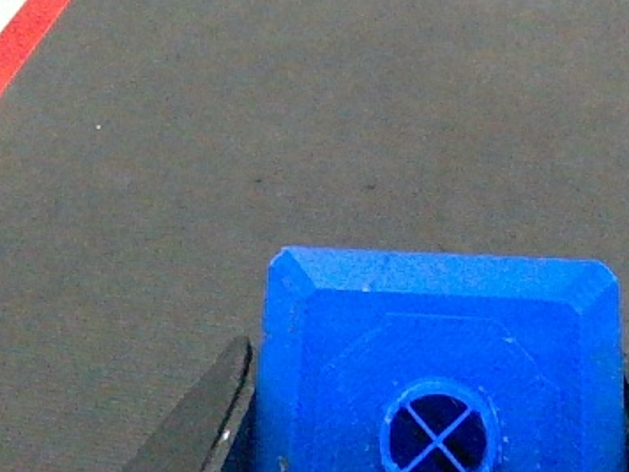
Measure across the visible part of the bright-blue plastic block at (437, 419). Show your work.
Physical size ≈ 4.1 cm
Edge pixels: (257, 419), (624, 419)
Size in pixels = 624 − 257 = 367 px
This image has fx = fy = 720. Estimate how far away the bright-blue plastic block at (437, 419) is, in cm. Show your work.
Depth = focal length × physical size ÷ size in pixels = 720 × 4.1 ÷ 367 = 8.0 cm
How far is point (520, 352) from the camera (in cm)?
8.0
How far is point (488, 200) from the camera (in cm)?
41.3
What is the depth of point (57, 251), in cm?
41.5
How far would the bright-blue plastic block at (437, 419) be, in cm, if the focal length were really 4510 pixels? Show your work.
Depth = focal length × physical size ÷ size in pixels = 4510 × 4.1 ÷ 367 = 50.4 cm
